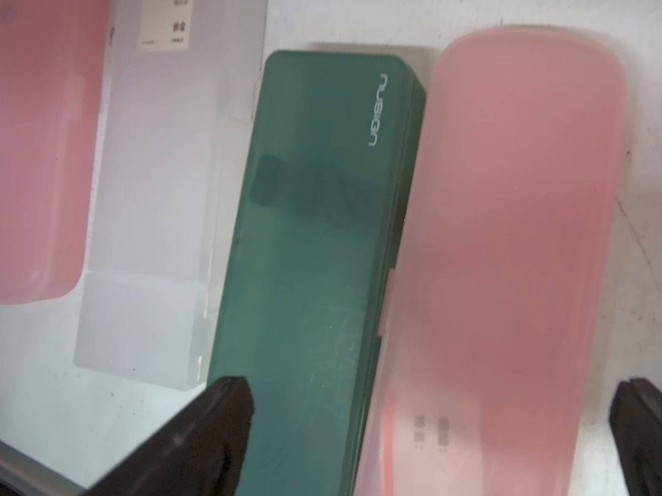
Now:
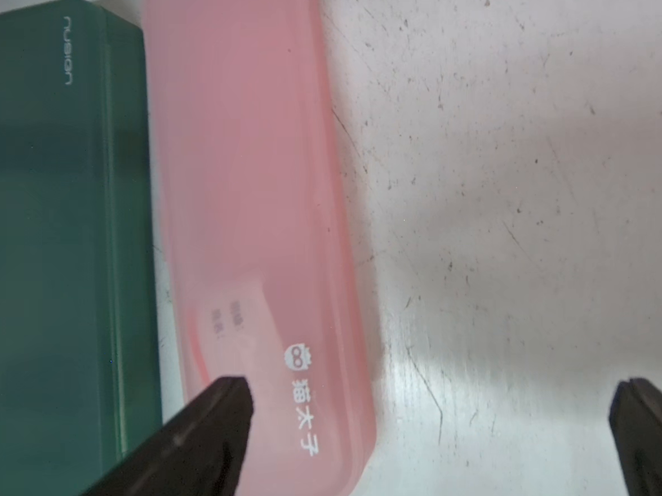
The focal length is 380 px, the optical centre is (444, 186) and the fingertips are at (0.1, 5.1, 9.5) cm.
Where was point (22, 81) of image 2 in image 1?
[319, 124]
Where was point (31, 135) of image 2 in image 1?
[317, 183]
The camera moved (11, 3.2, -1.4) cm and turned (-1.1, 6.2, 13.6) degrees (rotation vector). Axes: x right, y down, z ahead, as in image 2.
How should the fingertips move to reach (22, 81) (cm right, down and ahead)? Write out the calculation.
In image 1: (319, 124)
Lens distortion: small
Without the rotation = (319, 124) rotated by (1.1, -6.2, -13.6) degrees = (259, 151)
Disparity in x = 259 - 22 = 237 px
Pixels from centre = 259 - 444 = -185 px
Depth = (focal length · move right - pixels from centre · move ahead) / disparity = (380 · 11 - (-185) · (-1.4)) / 237 = (4180 - 259) / 237 = 3921 / 237 = 16.5 cm
Right of the camera ≈ -18.4 cm
Down from the camera ≈ -4.3 cm
Offset = (right, down, depth) - fingertips = (-18.4, -4.3, 16.5) - (0.1, 5.1, 9.5) = (-18.5, -9.4, 7.0) cm
Between the fingers? no
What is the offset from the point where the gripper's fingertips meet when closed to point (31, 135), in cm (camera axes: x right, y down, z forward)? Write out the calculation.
In image 1: (317, 183)
Lens distortion: small
Without the rotation = (317, 183) rotated by (1.1, -6.2, -13.6) degrees = (272, 212)
Disparity in x = 272 - 31 = 241 px
Pixels from centre = 272 - 444 = -172 px
Depth = (focal length · move right - pixels from centre · move ahead) / disparity = (380 · 11 - (-172) · (-1.4)) / 241 = (4180 - 240.8) / 241 = 3939.2 / 241 = 16.3 cm
Right of the camera ≈ -17.8 cm
Down from the camera ≈ -2.0 cm
Offset = (right, down, depth) - fingertips = (-17.8, -2.0, 16.3) - (0.1, 5.1, 9.5) = (-17.9, -7.1, 6.8) cm
Between the fingers? no
